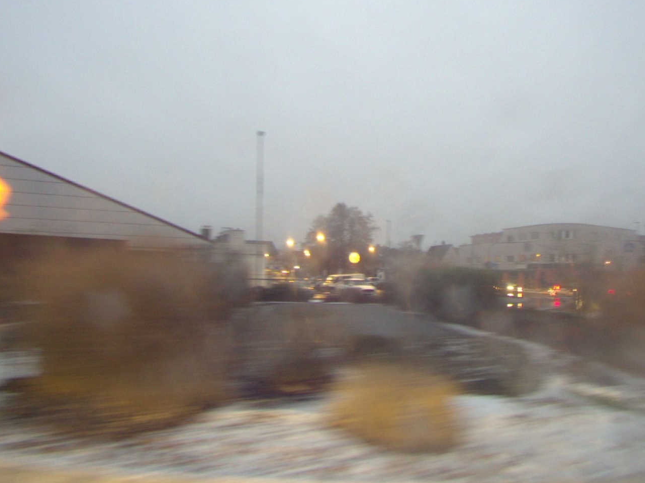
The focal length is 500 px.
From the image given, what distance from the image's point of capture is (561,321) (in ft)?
28.7

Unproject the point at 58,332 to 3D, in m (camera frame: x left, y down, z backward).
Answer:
(2.38, 0.79, -4.51)

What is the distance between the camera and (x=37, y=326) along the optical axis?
15.1ft

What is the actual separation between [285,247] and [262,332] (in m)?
64.1

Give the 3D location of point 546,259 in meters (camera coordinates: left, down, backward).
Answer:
(-5.63, 0.43, -12.38)

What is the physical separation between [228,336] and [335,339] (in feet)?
3.51

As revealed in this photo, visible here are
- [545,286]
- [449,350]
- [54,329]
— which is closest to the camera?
[54,329]

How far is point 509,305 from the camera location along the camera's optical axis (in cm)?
1133

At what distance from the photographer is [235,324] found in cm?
497

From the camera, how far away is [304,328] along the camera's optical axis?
495 cm

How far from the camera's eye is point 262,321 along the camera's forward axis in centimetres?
508

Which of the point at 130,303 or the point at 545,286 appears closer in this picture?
the point at 130,303

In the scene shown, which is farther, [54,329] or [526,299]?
[526,299]

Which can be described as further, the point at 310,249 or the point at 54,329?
the point at 310,249

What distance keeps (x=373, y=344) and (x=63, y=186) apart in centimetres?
2738

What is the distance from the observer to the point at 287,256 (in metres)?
68.9

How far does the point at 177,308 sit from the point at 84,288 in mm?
1050

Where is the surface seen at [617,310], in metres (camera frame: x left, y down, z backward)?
(-4.33, 0.98, -7.17)

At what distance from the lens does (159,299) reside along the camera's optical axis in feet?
13.8

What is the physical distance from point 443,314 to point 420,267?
2675 millimetres

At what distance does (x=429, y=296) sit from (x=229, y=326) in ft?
18.7

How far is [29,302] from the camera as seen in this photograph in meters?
4.63

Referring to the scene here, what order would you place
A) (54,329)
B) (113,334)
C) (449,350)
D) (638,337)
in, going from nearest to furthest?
(113,334), (54,329), (449,350), (638,337)
